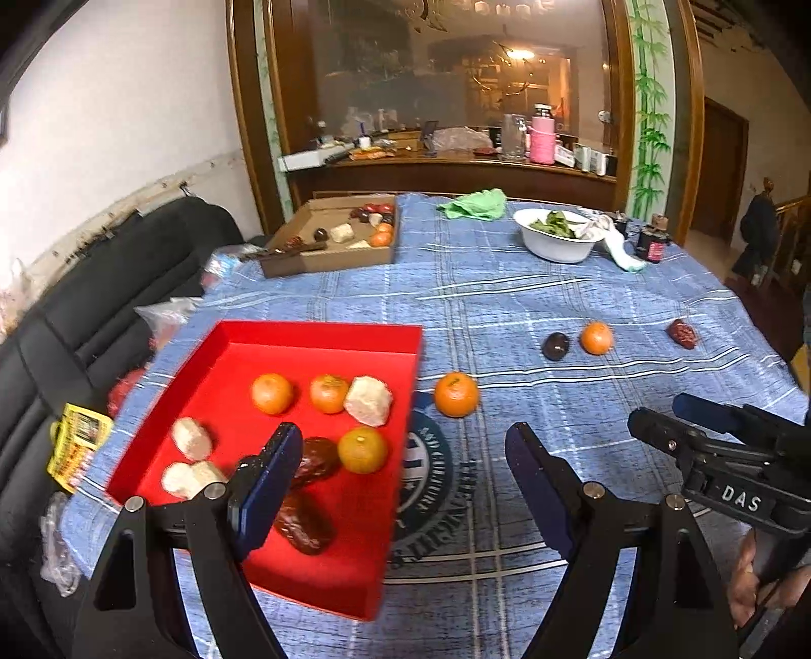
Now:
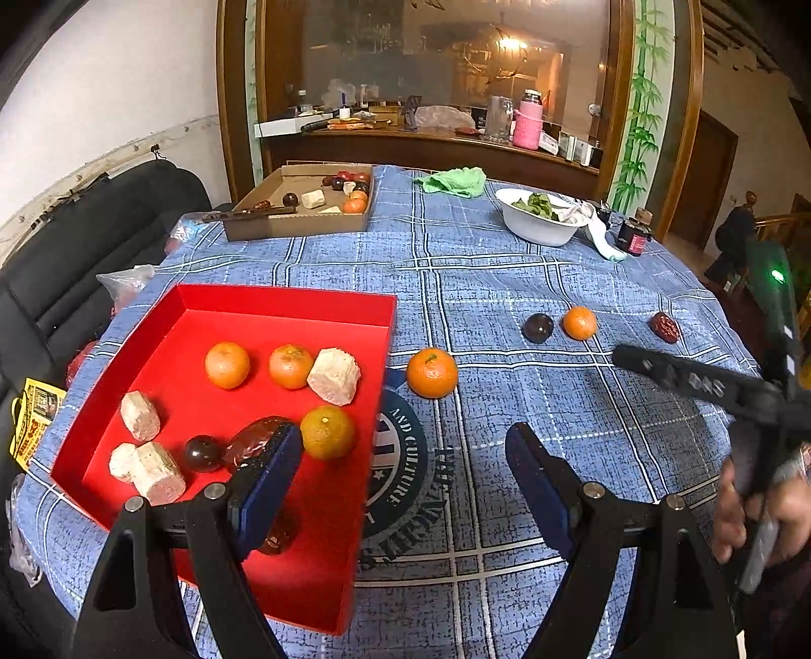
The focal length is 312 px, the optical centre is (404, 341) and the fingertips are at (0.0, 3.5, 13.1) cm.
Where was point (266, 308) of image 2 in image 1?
[304, 341]
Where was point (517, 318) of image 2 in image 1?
[537, 338]
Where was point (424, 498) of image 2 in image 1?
[448, 505]
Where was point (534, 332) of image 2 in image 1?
[552, 351]
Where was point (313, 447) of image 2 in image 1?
[349, 462]
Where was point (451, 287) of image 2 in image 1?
[475, 313]
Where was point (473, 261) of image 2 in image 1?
[494, 285]
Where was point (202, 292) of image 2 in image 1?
[244, 327]
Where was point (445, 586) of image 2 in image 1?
[465, 583]
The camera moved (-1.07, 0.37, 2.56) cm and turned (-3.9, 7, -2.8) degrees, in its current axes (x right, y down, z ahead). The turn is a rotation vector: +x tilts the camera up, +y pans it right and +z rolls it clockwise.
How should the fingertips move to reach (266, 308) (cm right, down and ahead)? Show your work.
In image 1: (304, 341)
Lens distortion: small
With the camera's turn undone = (304, 341) rotated by (3.9, -7, 2.8) degrees = (260, 313)
Disparity in x = 260 - 266 = -6 px, too small to triangulate
Estimated depth ≈ 26.7 cm
Right of the camera ≈ -12.7 cm
Down from the camera ≈ -3.0 cm
Offset = (right, down, depth) - fingertips = (-12.7, -3.0, 26.7) - (0.0, 3.5, 13.1) = (-12.7, -6.5, 13.6) cm
Between the fingers? no
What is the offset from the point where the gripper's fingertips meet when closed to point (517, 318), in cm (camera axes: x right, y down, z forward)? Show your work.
In image 1: (537, 338)
Lens distortion: too large to triangulate
Estimated depth ≈ 29.2 cm
Right of the camera ≈ 11.0 cm
Down from the camera ≈ -2.3 cm
Offset = (right, down, depth) - fingertips = (11.0, -2.3, 29.2) - (0.0, 3.5, 13.1) = (11.0, -5.8, 16.1) cm
Between the fingers? no
